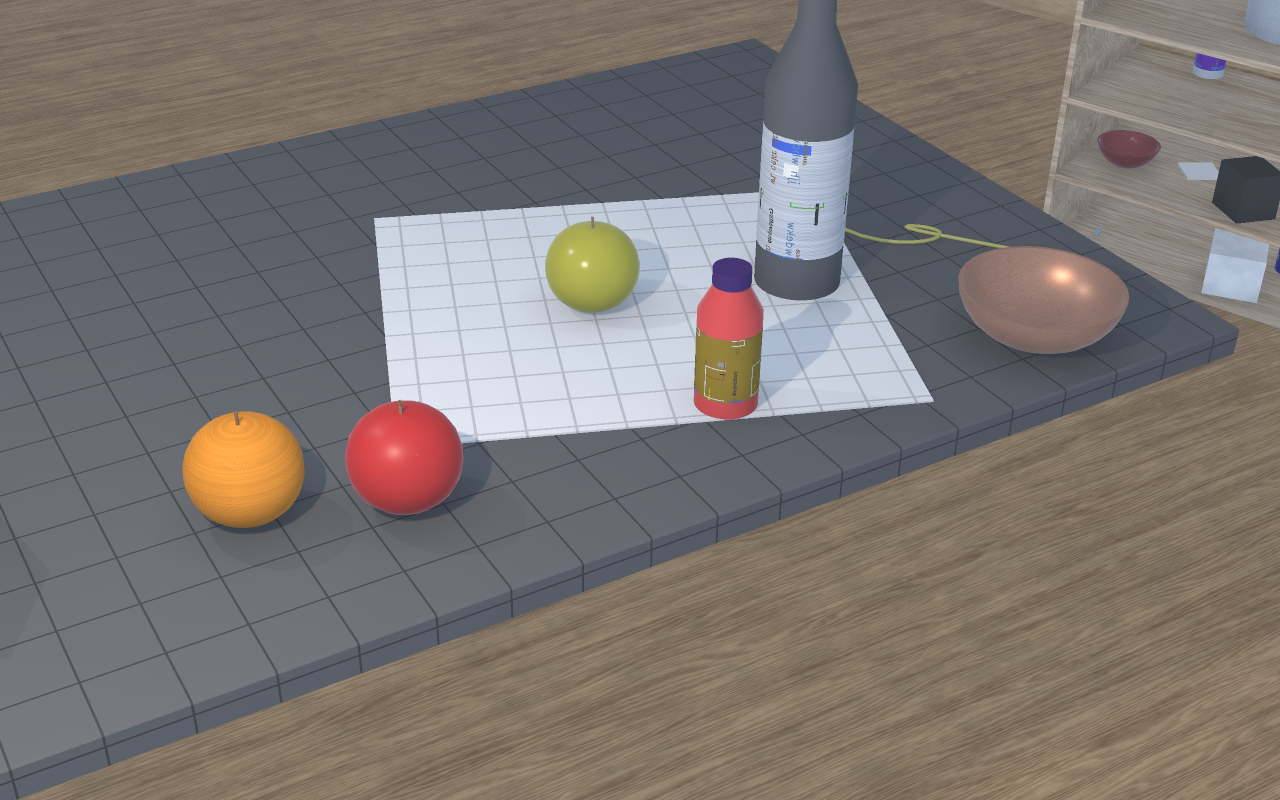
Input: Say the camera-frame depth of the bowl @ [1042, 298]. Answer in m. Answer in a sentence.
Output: The distance from the camera to the bowl @ [1042, 298] comes out to 1.46 meters.
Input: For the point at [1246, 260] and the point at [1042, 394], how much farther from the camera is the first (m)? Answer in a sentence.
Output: The point at [1246, 260] is farther from the camera than the point at [1042, 394] by 1.49 meters.
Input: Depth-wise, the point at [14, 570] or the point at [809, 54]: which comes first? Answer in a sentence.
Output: In the comparison between the point at [14, 570] and the point at [809, 54], the closer to the camera is the point at [14, 570].
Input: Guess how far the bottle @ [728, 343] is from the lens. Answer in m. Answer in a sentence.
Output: The bottle @ [728, 343] has a depth from the camera of 1.27 meters.
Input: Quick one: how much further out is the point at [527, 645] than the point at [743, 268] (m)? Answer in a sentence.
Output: Taking the point at [743, 268] as the reference, the point at [527, 645] is farther away by 0.89 meters.
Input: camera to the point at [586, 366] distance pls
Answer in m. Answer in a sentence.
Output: The photo places the point at [586, 366] at a depth of 1.37 meters.
